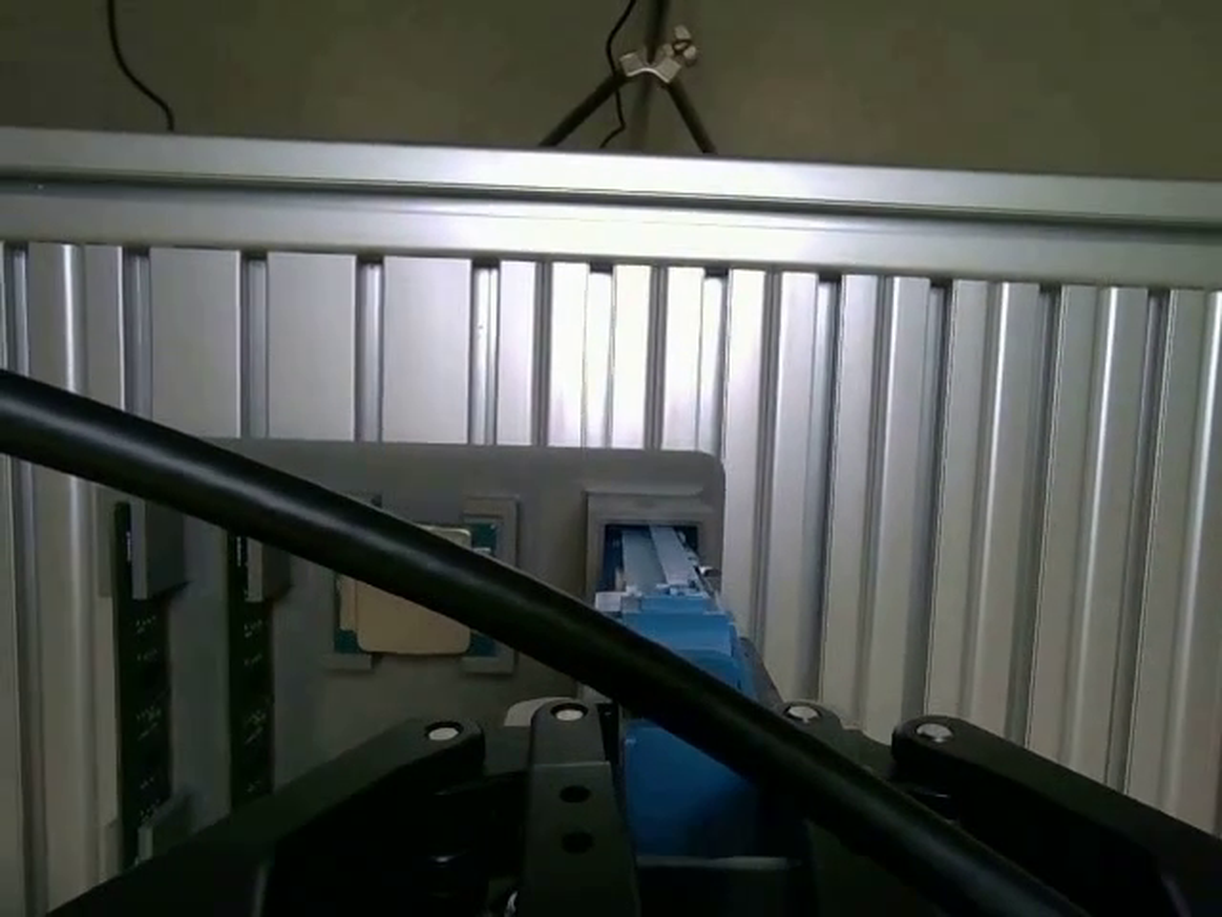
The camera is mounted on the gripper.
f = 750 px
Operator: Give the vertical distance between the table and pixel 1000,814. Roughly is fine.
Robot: 7 in.
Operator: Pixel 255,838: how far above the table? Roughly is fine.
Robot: 7 in.
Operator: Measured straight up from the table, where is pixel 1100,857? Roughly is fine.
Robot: 7 in.
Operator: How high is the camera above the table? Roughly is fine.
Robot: 10 in.
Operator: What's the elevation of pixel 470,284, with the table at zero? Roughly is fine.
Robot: 0 in.
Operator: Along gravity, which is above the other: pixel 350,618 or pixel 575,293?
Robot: Pixel 350,618.
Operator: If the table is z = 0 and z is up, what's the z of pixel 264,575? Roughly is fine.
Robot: 1 in.
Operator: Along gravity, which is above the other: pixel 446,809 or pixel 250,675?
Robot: Pixel 446,809.
